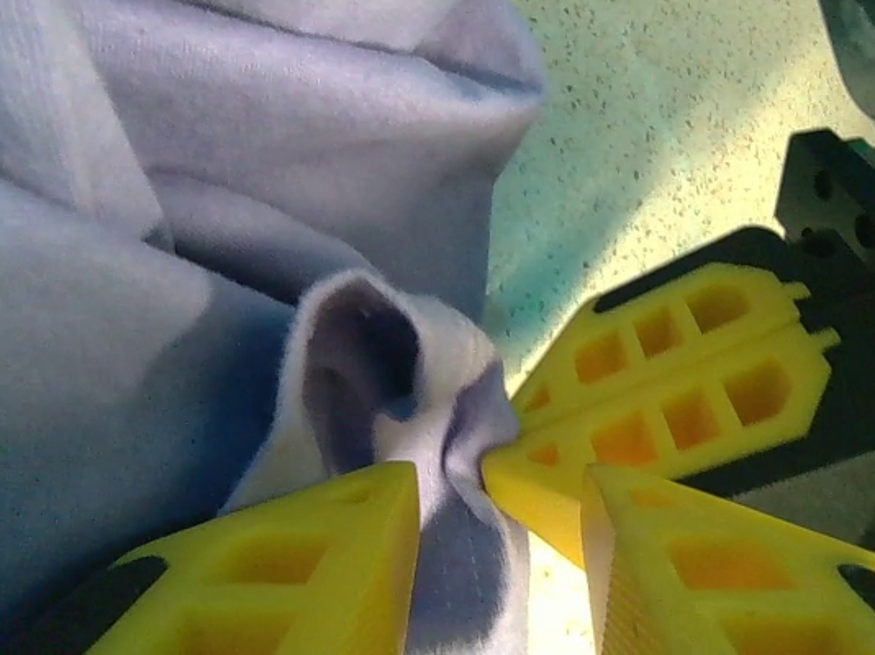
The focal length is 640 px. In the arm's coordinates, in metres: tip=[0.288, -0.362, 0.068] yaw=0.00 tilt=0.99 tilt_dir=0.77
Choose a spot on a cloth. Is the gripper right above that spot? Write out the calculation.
Cloth: at (256, 85)
Spot straight below the gripper: (306, 455)
Gap right in the image: about -0.032 m
Gap up in the image: about 0.058 m
Image right, in the arm's axes = (cos(yaw), sin(yaw)) = (cos(0.00), sin(0.00)) = (1.000, 0.000)
Image up, in the arm's axes = (-sin(yaw), cos(yaw)) = (0.000, 1.000)
Move = gap right * image right + gap up * image up = -0.032 * (1.000, 0.000) + 0.058 * (0.000, 1.000) = (-0.032, 0.058) m
Target = tip + move = (0.288, -0.362) + (-0.032, 0.058) = (0.256, -0.304) m
Distance to move = sqrt((-0.032)^2 + 0.058^2) = 0.066 m
Lined up (within 0.02 m)? 0.066 >= 0.02, so no
